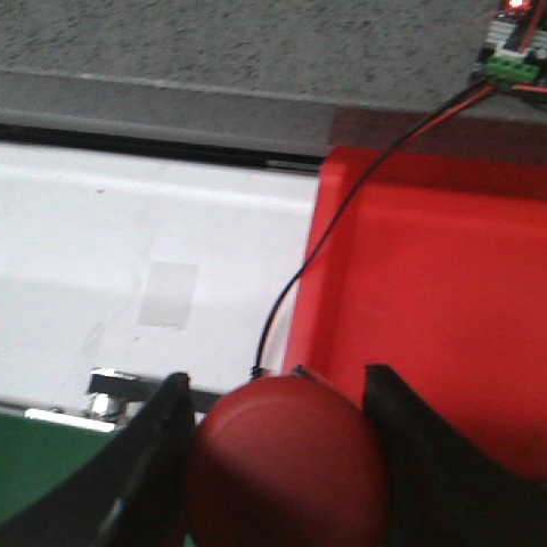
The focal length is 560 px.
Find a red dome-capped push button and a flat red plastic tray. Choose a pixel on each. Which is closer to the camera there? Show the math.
Red dome-capped push button: at (288, 460), depth: about 9.0 cm
Flat red plastic tray: at (483, 331), depth: about 30.6 cm
Compare the depths: 9.0 < 30.6
Answer: red dome-capped push button
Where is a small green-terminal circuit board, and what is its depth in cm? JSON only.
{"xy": [523, 41], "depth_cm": 24.0}
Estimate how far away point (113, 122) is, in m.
0.34
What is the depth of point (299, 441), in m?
0.09
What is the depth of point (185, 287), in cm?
34.0
